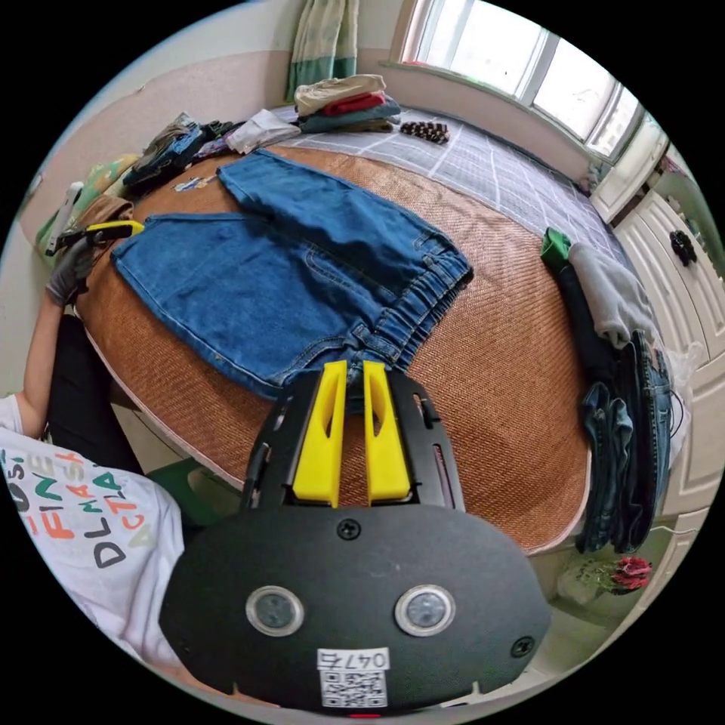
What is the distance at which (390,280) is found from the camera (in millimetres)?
366

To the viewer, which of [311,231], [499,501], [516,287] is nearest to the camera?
[499,501]

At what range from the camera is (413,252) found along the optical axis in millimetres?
383

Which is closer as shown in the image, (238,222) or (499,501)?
(499,501)

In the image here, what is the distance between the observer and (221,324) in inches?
12.03

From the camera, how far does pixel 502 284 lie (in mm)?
438

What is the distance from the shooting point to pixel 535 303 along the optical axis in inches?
17.07

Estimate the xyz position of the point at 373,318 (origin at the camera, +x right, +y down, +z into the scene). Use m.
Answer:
(0.013, -0.081, 0.338)

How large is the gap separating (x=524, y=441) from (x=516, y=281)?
400 millimetres

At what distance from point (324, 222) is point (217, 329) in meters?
0.296

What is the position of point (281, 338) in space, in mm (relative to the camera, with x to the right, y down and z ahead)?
(-131, -46, 314)

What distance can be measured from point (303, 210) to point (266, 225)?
9.1cm

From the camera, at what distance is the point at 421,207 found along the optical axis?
1.617 feet

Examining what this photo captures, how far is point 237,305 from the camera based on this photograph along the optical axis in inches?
12.63

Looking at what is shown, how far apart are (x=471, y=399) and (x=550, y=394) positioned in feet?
0.729

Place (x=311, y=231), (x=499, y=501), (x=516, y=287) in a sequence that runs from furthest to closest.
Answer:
(x=516, y=287) → (x=311, y=231) → (x=499, y=501)

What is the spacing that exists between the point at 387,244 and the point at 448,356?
0.791 ft

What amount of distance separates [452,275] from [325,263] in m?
0.252

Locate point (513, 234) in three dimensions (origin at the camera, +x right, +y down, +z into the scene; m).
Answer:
(0.497, -0.446, 0.521)

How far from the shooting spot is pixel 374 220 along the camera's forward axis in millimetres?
395

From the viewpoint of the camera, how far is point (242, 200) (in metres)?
0.391

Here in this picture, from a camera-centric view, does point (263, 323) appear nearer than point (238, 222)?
Yes
